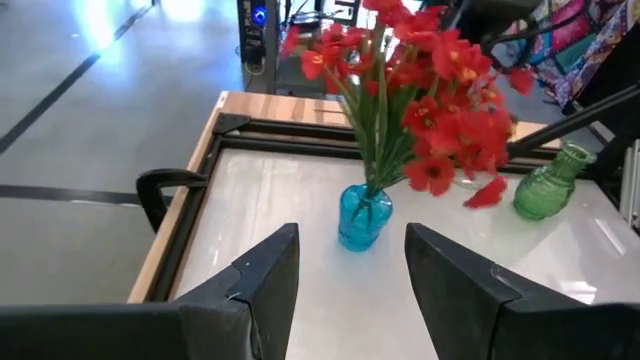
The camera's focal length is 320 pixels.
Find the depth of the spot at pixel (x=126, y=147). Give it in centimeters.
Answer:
175.9cm
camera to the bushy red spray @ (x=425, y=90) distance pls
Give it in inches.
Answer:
9.8in
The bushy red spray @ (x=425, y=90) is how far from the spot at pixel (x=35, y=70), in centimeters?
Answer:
286.8cm
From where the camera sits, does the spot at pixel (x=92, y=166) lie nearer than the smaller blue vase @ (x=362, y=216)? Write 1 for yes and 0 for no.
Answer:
0
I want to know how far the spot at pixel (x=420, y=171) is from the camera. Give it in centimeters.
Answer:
25.0cm
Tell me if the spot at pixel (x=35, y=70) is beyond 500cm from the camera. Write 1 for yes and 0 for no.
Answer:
0
